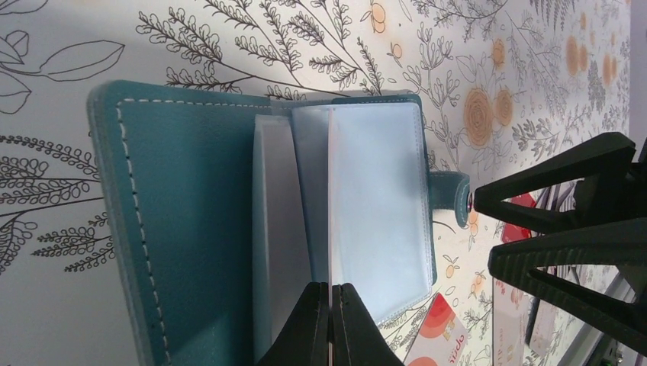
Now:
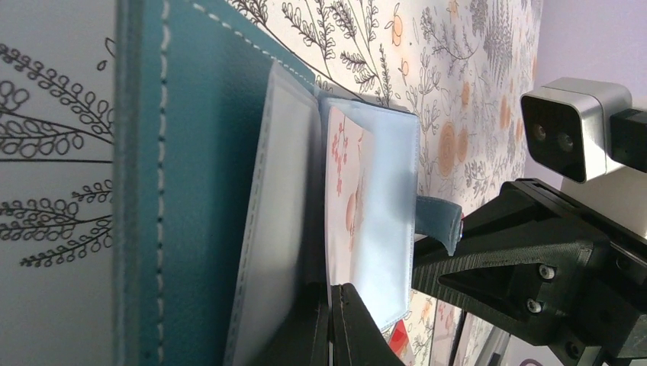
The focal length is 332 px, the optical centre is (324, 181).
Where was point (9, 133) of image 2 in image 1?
[41, 191]
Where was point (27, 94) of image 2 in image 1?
[47, 164]
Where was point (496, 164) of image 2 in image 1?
[569, 117]
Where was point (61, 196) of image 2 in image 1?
[81, 224]
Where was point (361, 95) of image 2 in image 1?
[342, 92]
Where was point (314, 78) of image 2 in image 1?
[281, 92]
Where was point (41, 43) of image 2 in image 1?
[49, 130]
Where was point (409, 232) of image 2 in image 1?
[420, 212]
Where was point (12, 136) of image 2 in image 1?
[43, 192]
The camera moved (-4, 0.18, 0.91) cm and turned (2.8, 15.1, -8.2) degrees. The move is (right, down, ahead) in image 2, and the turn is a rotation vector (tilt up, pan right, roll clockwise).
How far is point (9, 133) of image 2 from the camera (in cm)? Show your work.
Match in image 1: (41, 191)
Lens distortion: small
With the camera's turn undone = (41, 191) rotated by (-2.8, -15.1, 8.2) degrees = (-159, 151)
Shift in x = -159 - 9 = -168 px
Pixels from centre = -159 - 324 = -483 px
Depth = (focal length * move right - pixels from centre * move ahead) / shift = (332 * (-4) - (-483) * 0.91) / (-168) = (-1328 - (-439.53)) / (-168) = -888.47 / (-168) = 5.3 cm
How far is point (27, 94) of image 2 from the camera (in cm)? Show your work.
Match in image 1: (47, 164)
Lens distortion: small
With the camera's turn undone = (47, 164) rotated by (-2.8, -15.1, 8.2) degrees = (-140, 118)
Shift in x = -140 - 27 = -167 px
Pixels from centre = -140 - 324 = -464 px
Depth = (focal length * move right - pixels from centre * move ahead) / shift = (332 * (-4) - (-464) * 0.91) / (-167) = (-1328 - (-422.24)) / (-167) = -905.76 / (-167) = 5.4 cm
